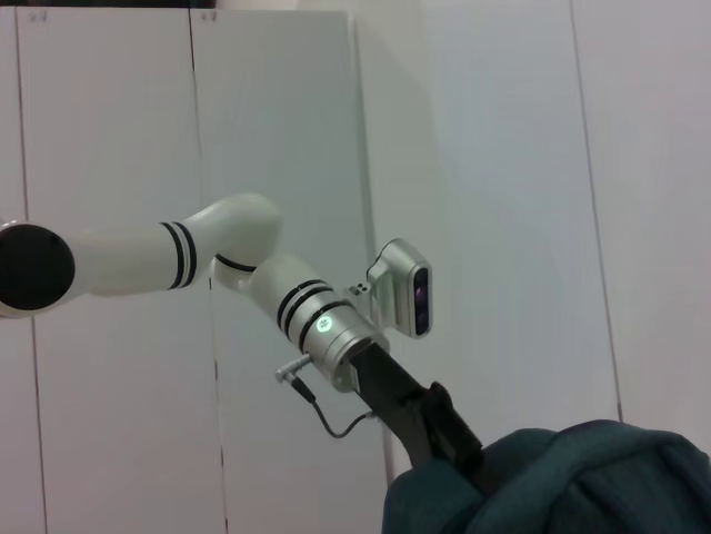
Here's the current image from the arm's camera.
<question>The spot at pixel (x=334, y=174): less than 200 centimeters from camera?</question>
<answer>Yes.</answer>
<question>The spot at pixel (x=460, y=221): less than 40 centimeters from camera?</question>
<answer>No.</answer>
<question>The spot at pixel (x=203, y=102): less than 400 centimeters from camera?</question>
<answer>Yes.</answer>
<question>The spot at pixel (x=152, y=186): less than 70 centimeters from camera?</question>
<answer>No.</answer>
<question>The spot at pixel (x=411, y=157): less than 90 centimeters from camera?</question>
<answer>No.</answer>
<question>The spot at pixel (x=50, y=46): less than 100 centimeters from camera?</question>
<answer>No.</answer>
